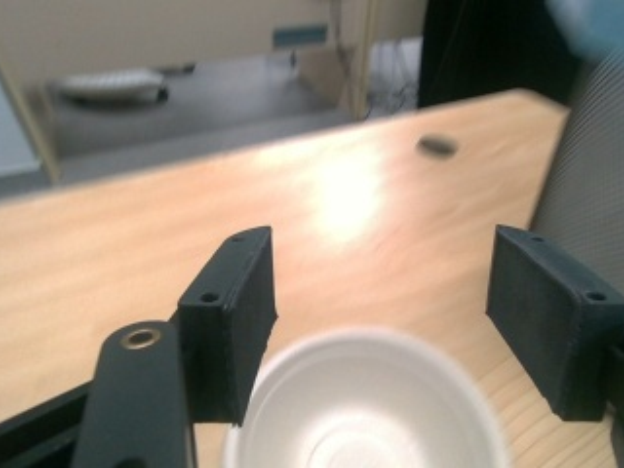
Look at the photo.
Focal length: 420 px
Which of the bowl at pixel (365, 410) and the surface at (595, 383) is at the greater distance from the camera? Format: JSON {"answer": "bowl at pixel (365, 410)"}
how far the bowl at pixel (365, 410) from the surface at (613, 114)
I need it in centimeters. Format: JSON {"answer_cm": 21}
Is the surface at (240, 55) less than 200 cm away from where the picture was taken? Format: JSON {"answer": true}
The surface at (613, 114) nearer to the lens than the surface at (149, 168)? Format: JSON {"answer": true}
